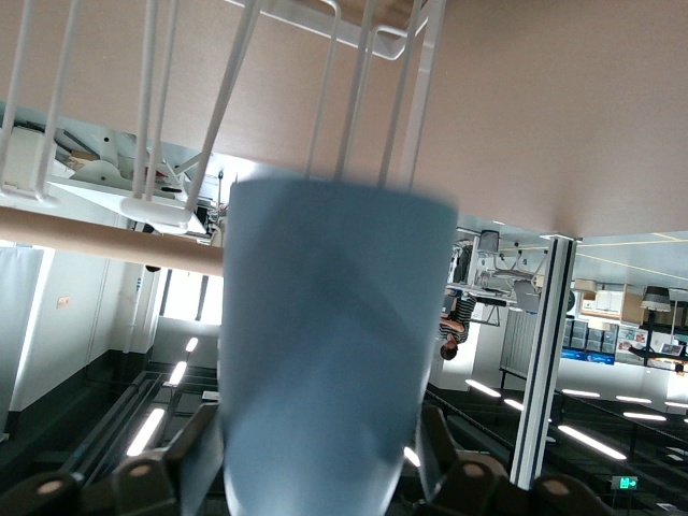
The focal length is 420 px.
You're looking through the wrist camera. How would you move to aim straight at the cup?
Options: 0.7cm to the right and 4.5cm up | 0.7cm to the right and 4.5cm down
0.7cm to the right and 4.5cm up

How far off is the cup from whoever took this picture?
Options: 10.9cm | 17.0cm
10.9cm

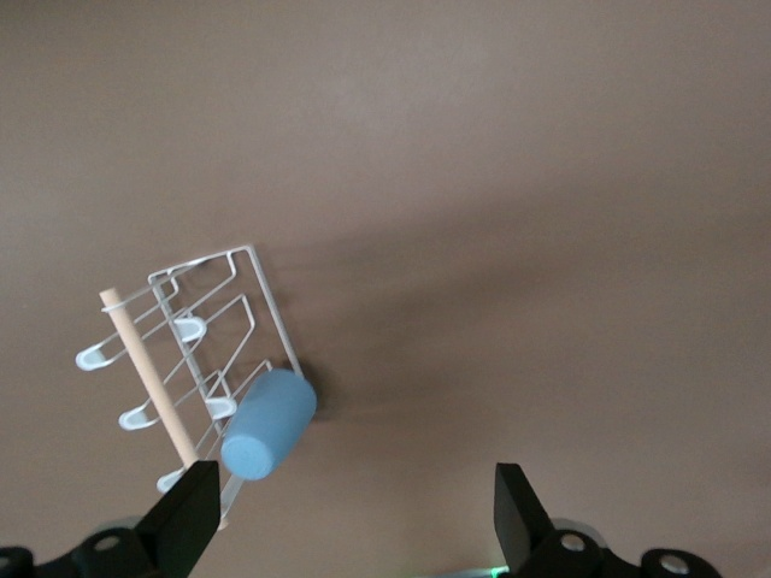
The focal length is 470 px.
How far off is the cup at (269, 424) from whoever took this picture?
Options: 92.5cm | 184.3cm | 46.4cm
46.4cm

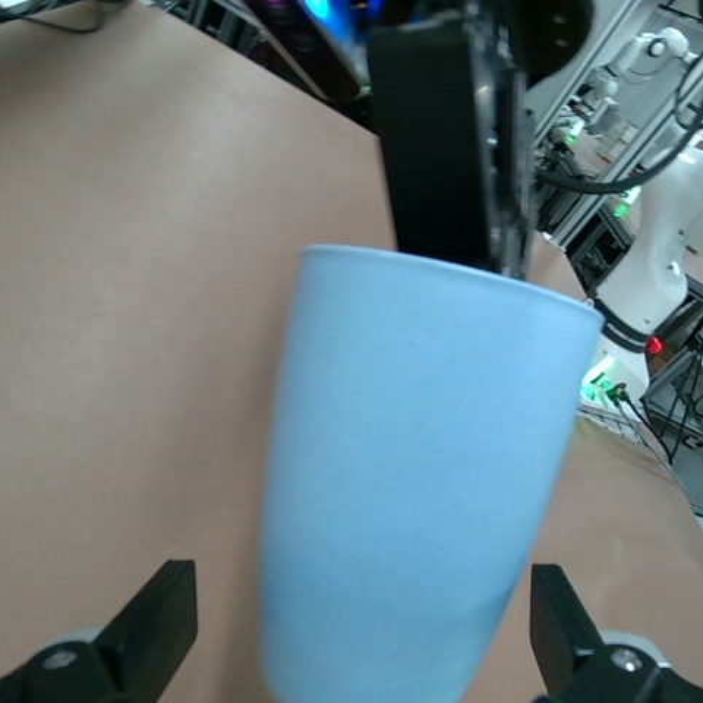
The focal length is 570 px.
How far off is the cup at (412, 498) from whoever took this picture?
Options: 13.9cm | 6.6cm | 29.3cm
13.9cm

